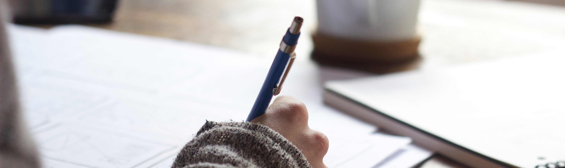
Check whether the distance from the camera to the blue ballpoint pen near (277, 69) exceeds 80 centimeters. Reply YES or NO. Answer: NO
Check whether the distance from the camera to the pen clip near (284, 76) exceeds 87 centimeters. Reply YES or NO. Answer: NO
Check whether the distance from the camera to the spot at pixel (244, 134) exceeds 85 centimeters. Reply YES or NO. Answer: NO
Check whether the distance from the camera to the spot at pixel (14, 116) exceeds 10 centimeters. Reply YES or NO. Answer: YES
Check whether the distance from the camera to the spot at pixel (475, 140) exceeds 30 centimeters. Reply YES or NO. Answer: YES
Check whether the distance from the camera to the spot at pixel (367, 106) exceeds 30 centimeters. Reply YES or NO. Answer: YES
